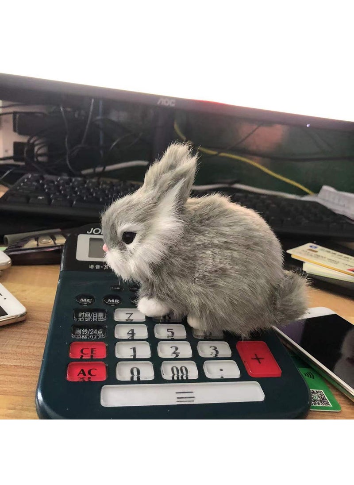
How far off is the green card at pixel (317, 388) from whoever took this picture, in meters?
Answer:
0.286
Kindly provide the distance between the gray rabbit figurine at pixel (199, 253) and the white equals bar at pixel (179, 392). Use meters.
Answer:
0.079
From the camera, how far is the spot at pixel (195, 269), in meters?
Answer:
0.285
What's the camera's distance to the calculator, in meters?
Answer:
0.277
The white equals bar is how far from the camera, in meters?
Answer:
0.257
